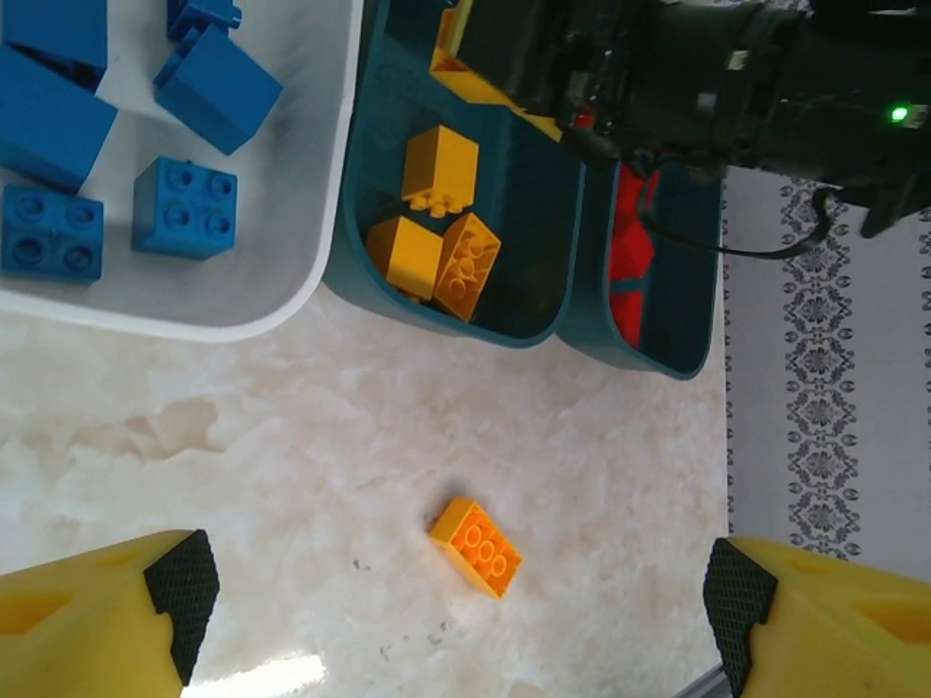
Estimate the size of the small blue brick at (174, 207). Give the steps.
Actual size: about 4.3 cm
Edge pixels: (134, 204), (235, 213)
Size in pixels = sqrt((235 - 134)^2 + (213 - 204)^2) = 101 px
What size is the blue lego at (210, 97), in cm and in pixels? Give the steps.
Actual size: about 4.2 cm
Edge pixels: (189, 127), (244, 52)
Size in pixels = sqrt((244 - 189)^2 + (127 - 52)^2) = 93 px
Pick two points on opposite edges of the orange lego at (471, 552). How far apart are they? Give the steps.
Actual size: about 3.5 cm
Edge pixels: (456, 566), (498, 531)
Size in pixels = sqrt((498 - 456)^2 + (566 - 531)^2) = 55 px
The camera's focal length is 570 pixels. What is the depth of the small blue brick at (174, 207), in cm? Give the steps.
Depth = focal length * actual size / size in pixels = 570 * 4.3 / 101 = 24.3 cm
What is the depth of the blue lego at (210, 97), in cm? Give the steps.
Depth = focal length * actual size / size in pixels = 570 * 4.2 / 93 = 25.7 cm
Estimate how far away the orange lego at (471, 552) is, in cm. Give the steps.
Depth = focal length * actual size / size in pixels = 570 * 3.5 / 55 = 36.3 cm
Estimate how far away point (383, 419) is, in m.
0.338
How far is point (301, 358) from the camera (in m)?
0.306
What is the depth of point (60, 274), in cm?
21.7
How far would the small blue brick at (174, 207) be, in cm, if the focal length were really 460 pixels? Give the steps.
Depth = focal length * actual size / size in pixels = 460 * 4.3 / 101 = 19.6 cm
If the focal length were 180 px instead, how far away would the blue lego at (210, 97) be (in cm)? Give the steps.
Depth = focal length * actual size / size in pixels = 180 * 4.2 / 93 = 8.1 cm
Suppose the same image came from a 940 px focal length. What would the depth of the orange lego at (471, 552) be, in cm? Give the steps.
Depth = focal length * actual size / size in pixels = 940 * 3.5 / 55 = 59.8 cm
